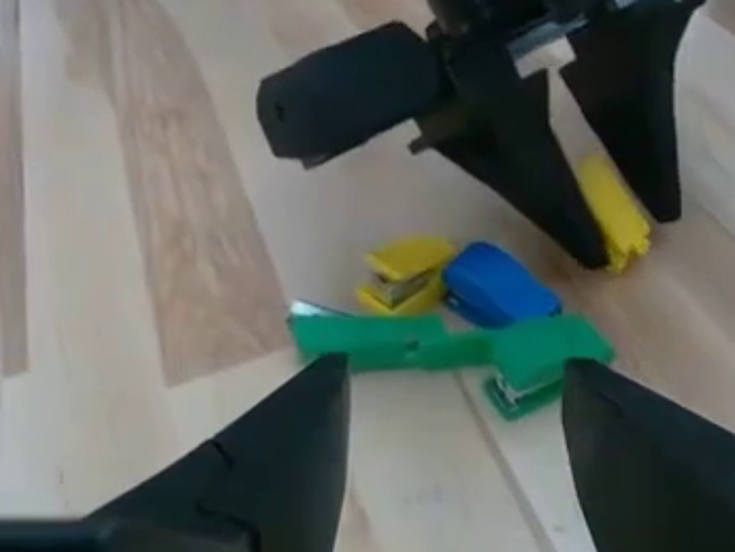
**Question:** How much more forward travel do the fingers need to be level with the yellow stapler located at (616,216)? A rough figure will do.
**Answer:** Around 139 mm.

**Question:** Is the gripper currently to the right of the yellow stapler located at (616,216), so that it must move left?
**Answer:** No.

